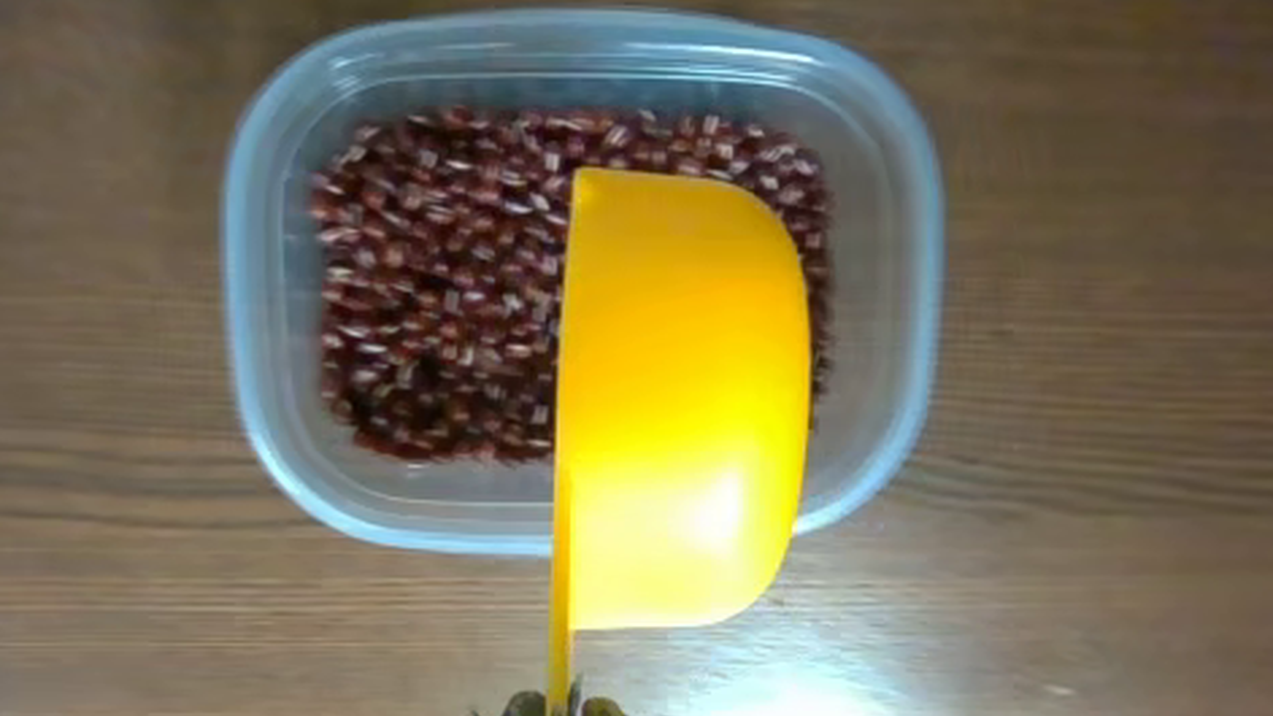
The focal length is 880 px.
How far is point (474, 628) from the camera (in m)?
0.285
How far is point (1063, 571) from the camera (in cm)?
30.2
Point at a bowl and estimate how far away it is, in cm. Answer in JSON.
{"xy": [506, 58], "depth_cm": 19.1}
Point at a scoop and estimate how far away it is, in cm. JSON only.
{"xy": [685, 309], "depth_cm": 10.4}
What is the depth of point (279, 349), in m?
0.199
